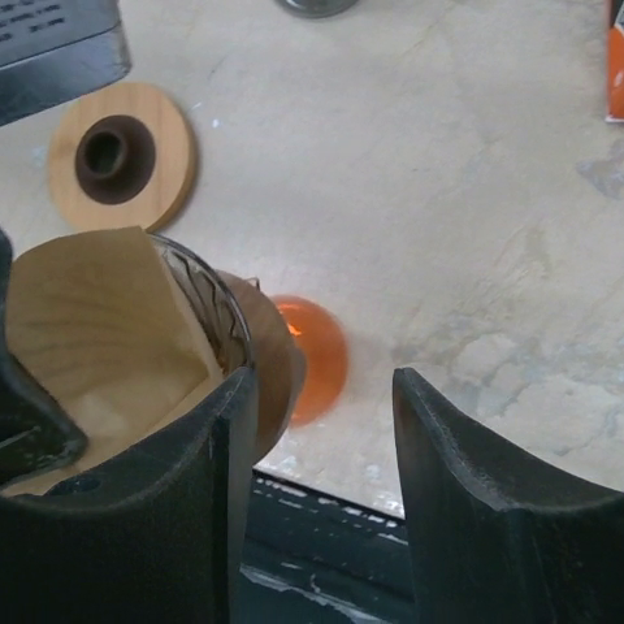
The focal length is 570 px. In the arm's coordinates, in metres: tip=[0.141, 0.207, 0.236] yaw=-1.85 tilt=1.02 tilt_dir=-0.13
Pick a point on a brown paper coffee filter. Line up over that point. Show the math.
Brown paper coffee filter: pixel (107, 341)
Going straight down, the gripper lands at: (409, 379)
Gap right in the image ≈ -0.105 m
Gap up in the image ≈ 0.016 m
Image right, in the arm's axes = (cos(yaw), sin(yaw)) = (cos(-1.85), sin(-1.85)) = (-0.276, -0.961)
Image up, in the arm's axes = (-sin(yaw), cos(yaw)) = (0.961, -0.276)
Move = gap right · image right + gap up · image up = -0.105 · (-0.276, -0.961) + 0.016 · (0.961, -0.276) = (0.044, 0.096) m
Goal = tip + move = (0.141, 0.207) + (0.044, 0.096) = (0.185, 0.303) m
Distance to move = √(0.044² + 0.096²) = 0.106 m
Lined up before the move (within 0.02 m)? 0.106 ≥ 0.02, so no
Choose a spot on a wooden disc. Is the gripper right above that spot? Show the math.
Wooden disc: pixel (122, 152)
Going straight down, the gripper lands at: (409, 379)
Gap right in the image ≈ -0.199 m
Gap up in the image ≈ 0.162 m
Image right, in the arm's axes = (cos(yaw), sin(yaw)) = (cos(-1.85), sin(-1.85)) = (-0.276, -0.961)
Image up, in the arm's axes = (-sin(yaw), cos(yaw)) = (0.961, -0.276)
Move = gap right · image right + gap up · image up = -0.199 · (-0.276, -0.961) + 0.162 · (0.961, -0.276) = (0.211, 0.147) m
Goal = tip + move = (0.141, 0.207) + (0.211, 0.147) = (0.352, 0.354) m
Distance to move = √(0.211² + 0.147²) = 0.257 m
Lined up (within 0.02 m)? 0.257 ≥ 0.02, so no
